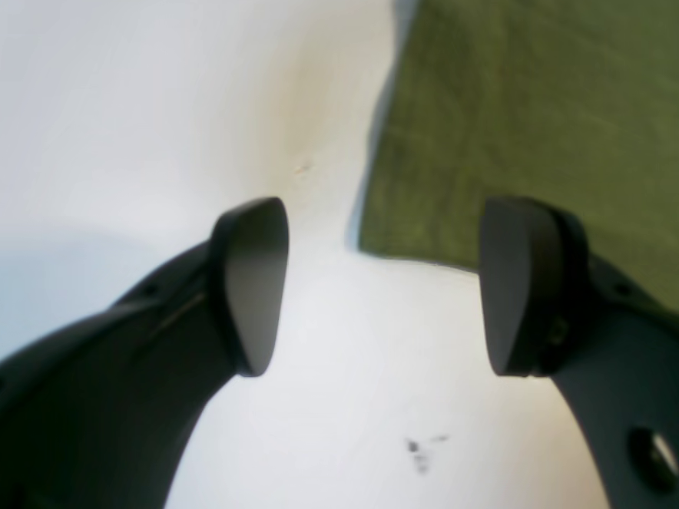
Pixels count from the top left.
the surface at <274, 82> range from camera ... 18.0 cm
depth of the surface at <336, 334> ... 16.7 cm
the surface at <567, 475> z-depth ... 17.0 cm
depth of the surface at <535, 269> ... 7.5 cm
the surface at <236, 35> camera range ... 18.2 cm
